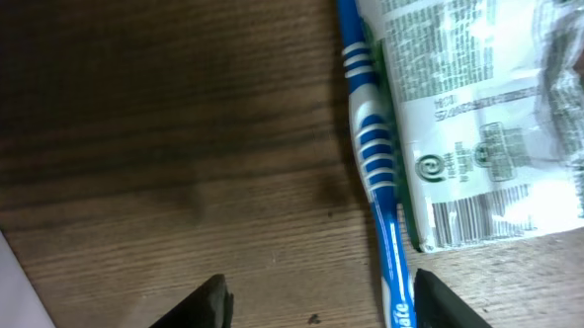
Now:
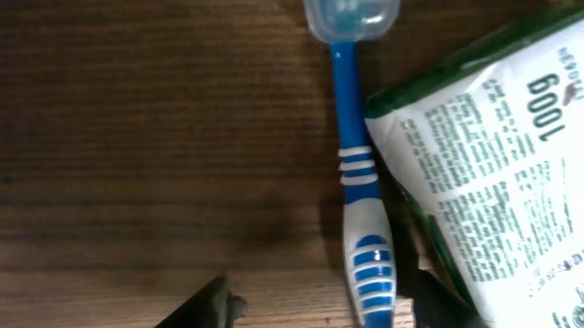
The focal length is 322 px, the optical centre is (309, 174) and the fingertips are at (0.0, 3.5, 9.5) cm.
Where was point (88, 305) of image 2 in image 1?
[139, 222]
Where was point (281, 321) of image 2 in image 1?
[291, 219]
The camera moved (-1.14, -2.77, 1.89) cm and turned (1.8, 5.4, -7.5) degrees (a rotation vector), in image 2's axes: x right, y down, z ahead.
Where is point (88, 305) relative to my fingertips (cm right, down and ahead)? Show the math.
In image 1: (139, 222)
Lens distortion: small
With the camera's turn undone = (139, 222) rotated by (-1.8, -5.4, 7.5) degrees = (91, 209)
Disparity in y = 209 − 305 = -96 px
Pixels from centre = 209 − 174 = 35 px
Depth = (focal length × move down − pixels from centre × move ahead) / disparity = (322 × (-2.77) − 35 × 1.89) / (-96) = (-891.94 − 66.15) / (-96) = -958.09 / (-96) = 10.0 cm
Right of the camera ≈ -7.0 cm
Down from the camera ≈ 4.1 cm
Offset = (right, down, depth) − fingertips = (-7.0, 4.1, 10.0) − (0.0, 3.5, 9.5) = (-7.0, 0.6, 0.5) cm
Would closing now pinch that exact spot? no
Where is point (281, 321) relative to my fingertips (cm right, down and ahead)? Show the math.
In image 1: (291, 219)
Lens distortion: small
With the camera's turn undone = (291, 219) rotated by (-1.8, -5.4, 7.5) degrees = (254, 225)
Disparity in y = 225 − 321 = -96 px
Pixels from centre = 225 − 174 = 51 px
Depth = (focal length × move down − pixels from centre × move ahead) / disparity = (322 × (-2.77) − 51 × 1.89) / (-96) = (-891.94 − 96.39) / (-96) = -988.33 / (-96) = 10.3 cm
Right of the camera = (x − centre x) × depth / focal length = (281 − 309) × 10.3 / 322 = -0.9 cm
Down from the camera = (y − centre y) × depth / focal length = (321 − 174) × 10.3 / 322 = 4.7 cm
Offset = (right, down, depth) − fingertips = (-0.9, 4.7, 10.3) − (0.0, 3.5, 9.5) = (-0.9, 1.2, 0.8) cm
Would closing now pinch that exact spot? maybe
